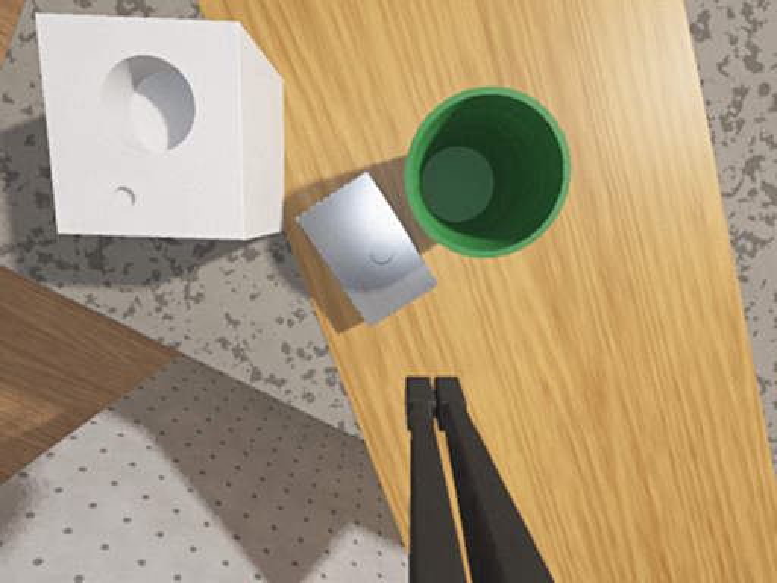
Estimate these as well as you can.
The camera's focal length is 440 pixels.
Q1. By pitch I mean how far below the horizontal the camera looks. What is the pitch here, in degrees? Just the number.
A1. 79

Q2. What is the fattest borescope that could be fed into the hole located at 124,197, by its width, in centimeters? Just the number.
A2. 0.9

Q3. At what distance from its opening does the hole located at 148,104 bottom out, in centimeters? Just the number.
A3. 2.1

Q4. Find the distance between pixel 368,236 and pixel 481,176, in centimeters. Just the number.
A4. 7.6

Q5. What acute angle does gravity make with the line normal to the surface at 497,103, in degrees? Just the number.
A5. 82

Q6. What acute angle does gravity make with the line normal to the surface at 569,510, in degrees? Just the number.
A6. 0

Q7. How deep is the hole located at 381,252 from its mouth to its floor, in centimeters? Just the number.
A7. 0.5

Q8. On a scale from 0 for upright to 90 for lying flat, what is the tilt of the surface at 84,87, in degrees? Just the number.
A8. 90

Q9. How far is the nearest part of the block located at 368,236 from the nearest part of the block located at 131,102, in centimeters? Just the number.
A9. 1.1

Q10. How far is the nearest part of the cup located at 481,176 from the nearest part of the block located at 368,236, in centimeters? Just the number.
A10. 1.3

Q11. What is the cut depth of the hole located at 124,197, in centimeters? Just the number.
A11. 0.4

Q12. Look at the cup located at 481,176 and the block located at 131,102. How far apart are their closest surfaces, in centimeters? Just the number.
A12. 6.7

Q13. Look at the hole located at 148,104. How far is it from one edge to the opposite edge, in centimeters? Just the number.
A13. 3.7

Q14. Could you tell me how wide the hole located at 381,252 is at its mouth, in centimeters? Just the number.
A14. 1.3

